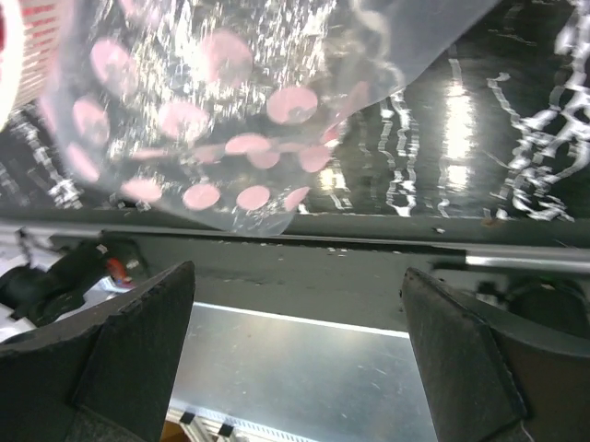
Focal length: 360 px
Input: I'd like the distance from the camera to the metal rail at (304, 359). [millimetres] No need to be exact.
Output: 544
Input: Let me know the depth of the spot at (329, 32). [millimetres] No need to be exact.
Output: 286
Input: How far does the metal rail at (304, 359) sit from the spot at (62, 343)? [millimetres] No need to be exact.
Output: 512
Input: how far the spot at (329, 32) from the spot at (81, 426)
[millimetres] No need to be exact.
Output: 297
